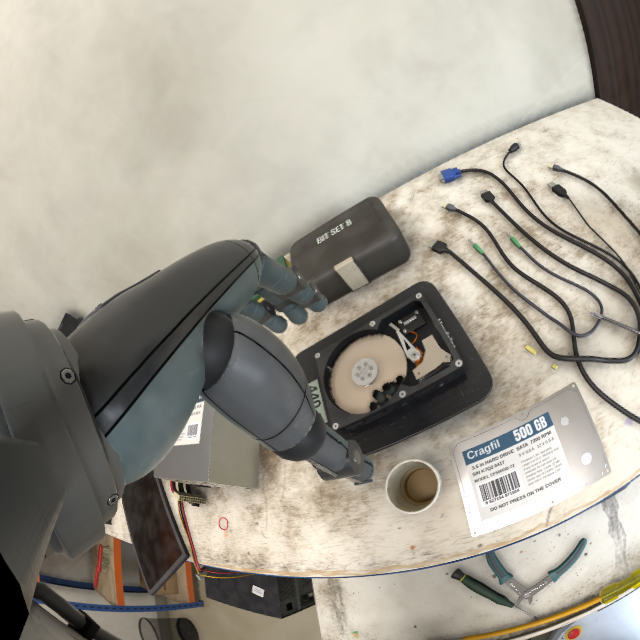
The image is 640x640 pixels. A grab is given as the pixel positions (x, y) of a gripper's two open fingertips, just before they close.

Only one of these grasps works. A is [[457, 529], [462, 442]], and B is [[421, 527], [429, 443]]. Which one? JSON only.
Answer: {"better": "B", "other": "slips"}

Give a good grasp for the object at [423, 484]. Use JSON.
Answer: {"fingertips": [[418, 449], [422, 521]]}

